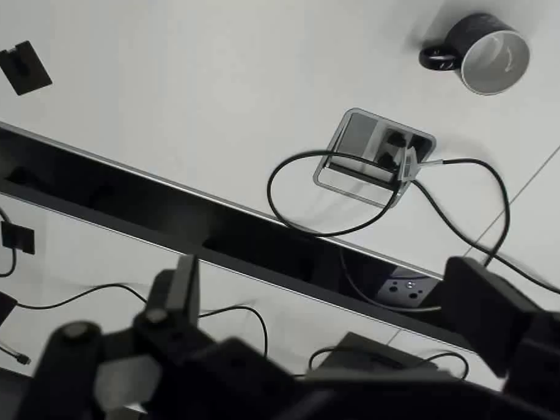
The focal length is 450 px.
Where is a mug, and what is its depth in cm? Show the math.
Position in the image: (484, 54)
Opposite edges: (446, 35), (523, 74)
Apparent size = √((523 - 446)² + (74 - 35)²) = 86 px
Real size ≈ 11.9 cm
Distance = focal length · real size / apparent size = 450 · 11.9 / 86 = 62.3 cm
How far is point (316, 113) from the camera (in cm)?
75.1
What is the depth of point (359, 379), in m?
0.098
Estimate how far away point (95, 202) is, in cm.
92.1
